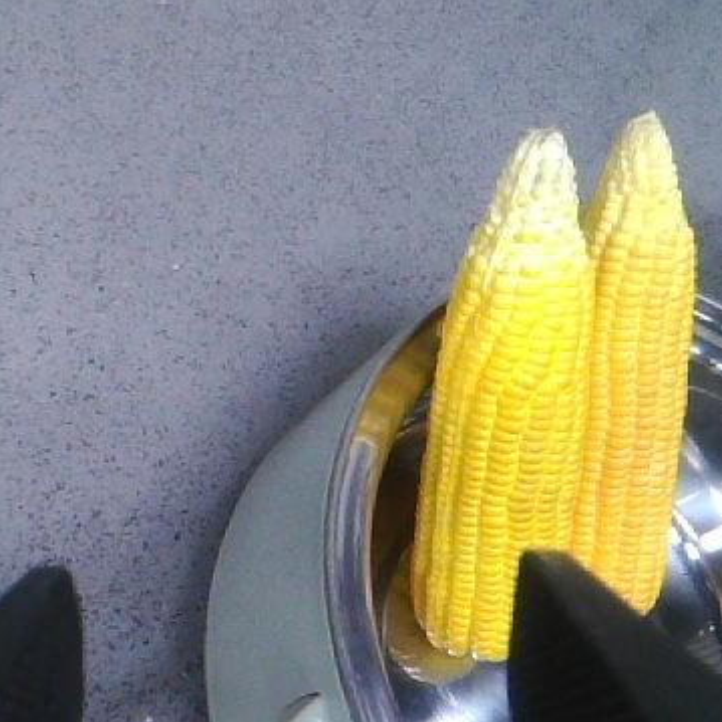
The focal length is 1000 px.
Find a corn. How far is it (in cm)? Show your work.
Pixel: (507, 407)
Edges: (435, 384), (585, 403)
Size in pixels = √((585 - 435)² + (403 - 384)²) = 151 px
True size ≈ 4.3 cm
Distance = focal length · true size / size in pixels = 1000 · 4.3 / 151 = 28.5 cm
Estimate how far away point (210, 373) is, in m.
0.44
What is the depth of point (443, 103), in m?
0.57
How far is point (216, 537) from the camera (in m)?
0.40
